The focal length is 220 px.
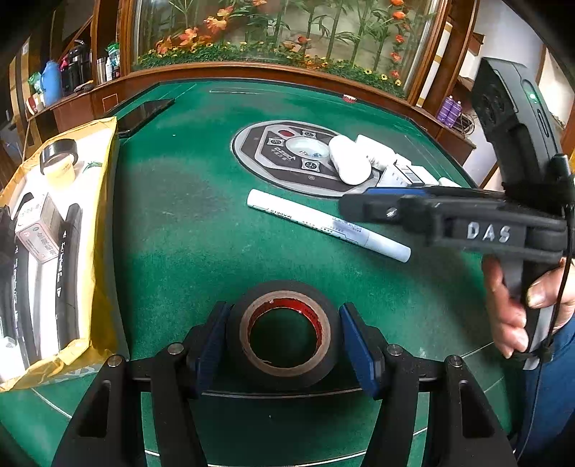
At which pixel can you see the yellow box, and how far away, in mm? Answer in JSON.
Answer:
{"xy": [102, 230], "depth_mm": 101}

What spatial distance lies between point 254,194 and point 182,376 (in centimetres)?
14.4

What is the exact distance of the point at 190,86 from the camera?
0.419 meters

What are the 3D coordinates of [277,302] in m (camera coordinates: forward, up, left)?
(0.116, -0.029, 0.003)

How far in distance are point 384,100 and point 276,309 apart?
1.404 metres

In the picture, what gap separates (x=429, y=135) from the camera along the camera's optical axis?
47.3 centimetres

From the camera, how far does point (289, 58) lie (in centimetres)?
88.2

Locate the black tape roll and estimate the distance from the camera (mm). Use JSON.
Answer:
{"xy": [286, 334], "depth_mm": 123}

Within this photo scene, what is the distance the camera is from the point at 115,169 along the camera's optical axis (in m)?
0.181

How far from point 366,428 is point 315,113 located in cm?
45.5

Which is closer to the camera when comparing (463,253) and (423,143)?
(463,253)

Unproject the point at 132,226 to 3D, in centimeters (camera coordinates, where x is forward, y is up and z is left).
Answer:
(14.8, 1.7, 12.3)

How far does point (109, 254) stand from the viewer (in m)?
0.112

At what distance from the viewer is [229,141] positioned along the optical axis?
24.4 centimetres

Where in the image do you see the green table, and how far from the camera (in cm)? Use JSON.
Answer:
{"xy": [187, 230], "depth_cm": 15.5}

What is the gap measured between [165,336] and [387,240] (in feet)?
0.576

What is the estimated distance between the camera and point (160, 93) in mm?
373

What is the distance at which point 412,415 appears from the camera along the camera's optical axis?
0.133ft

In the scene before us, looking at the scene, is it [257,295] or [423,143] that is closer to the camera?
[257,295]

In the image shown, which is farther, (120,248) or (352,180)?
(352,180)
